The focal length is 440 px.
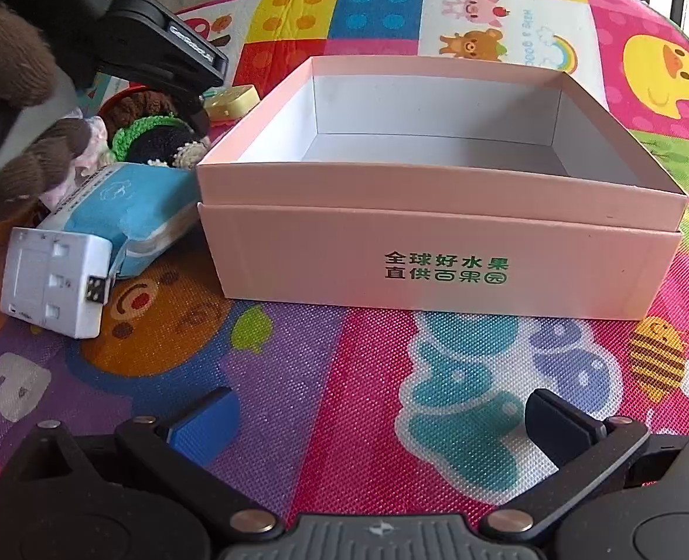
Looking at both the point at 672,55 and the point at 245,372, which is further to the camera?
the point at 672,55

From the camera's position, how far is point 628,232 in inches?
5.58

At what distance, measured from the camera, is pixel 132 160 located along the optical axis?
24.6cm

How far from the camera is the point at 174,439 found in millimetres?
88

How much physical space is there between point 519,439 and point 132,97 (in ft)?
1.074

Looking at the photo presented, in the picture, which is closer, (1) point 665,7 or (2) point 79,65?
(2) point 79,65

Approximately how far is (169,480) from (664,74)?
1.792ft

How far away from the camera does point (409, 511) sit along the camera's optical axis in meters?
0.122

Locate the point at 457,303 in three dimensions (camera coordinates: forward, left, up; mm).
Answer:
(178, -47, -10)

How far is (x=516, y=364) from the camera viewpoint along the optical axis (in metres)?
0.162

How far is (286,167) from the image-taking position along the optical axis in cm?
15.5

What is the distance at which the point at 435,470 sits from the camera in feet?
0.434

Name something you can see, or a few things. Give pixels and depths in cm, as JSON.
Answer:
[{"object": "soft blue tissue pack", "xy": [135, 211], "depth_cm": 20.2}, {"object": "hard white plastic block", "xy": [53, 281], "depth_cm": 17.4}]

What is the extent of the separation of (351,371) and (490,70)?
0.245 m

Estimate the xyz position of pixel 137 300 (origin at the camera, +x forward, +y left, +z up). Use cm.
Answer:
(20.7, 10.7, -1.0)

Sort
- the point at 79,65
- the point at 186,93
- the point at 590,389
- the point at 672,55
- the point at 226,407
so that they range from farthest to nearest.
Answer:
the point at 672,55
the point at 186,93
the point at 79,65
the point at 590,389
the point at 226,407

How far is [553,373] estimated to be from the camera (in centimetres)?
15.7

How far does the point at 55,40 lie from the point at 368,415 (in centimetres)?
23.4
